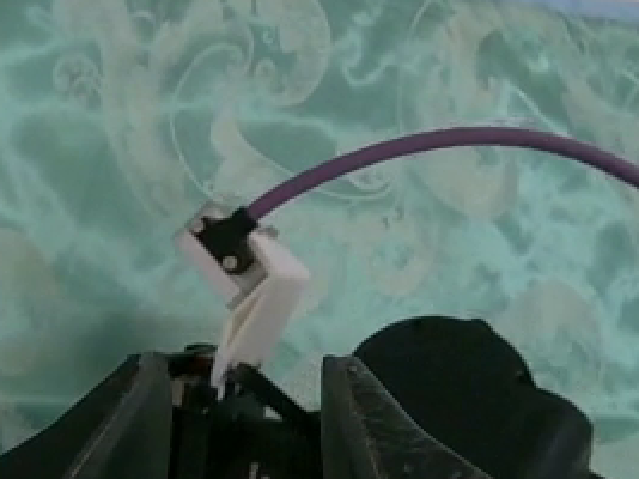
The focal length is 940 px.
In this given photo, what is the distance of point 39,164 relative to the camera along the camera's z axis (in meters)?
0.46

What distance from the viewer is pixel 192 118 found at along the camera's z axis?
0.50m

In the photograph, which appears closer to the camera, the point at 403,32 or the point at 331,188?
the point at 331,188

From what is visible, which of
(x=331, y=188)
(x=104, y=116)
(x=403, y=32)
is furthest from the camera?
(x=403, y=32)

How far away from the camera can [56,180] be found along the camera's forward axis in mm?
459

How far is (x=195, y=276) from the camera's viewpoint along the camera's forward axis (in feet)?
1.56

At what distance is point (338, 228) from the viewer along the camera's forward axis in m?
0.52

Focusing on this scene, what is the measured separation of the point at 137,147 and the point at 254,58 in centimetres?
8.8

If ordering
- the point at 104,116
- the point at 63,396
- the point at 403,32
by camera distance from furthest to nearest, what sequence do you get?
the point at 403,32 > the point at 104,116 > the point at 63,396

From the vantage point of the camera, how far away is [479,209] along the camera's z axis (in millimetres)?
559

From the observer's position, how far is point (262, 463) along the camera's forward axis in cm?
33.0

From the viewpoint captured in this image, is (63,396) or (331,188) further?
(331,188)

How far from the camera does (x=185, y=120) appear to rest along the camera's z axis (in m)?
0.50

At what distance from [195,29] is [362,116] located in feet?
0.35

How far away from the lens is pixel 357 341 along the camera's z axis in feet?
1.65

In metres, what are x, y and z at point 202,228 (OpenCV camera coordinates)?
(-0.045, -0.004, 0.356)

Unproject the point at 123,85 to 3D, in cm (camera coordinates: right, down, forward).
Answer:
(-10.3, -8.0, 48.7)

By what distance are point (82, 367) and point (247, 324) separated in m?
0.13

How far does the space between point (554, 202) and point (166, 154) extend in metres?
0.24

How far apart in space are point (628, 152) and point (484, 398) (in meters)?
0.40

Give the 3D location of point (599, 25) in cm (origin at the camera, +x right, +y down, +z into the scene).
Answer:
(18.8, -14.4, 64.5)

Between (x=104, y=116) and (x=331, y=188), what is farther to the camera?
(x=331, y=188)

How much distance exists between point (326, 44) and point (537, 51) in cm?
15.1
